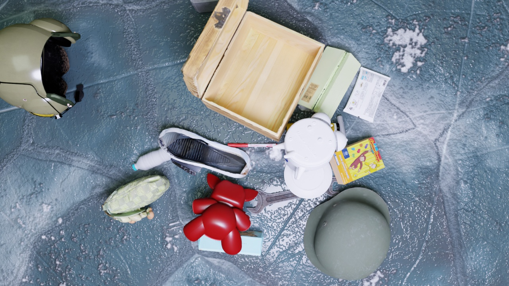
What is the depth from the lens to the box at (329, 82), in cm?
102.3
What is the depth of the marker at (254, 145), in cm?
104.2
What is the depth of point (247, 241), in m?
0.98
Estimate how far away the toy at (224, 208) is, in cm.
96.0
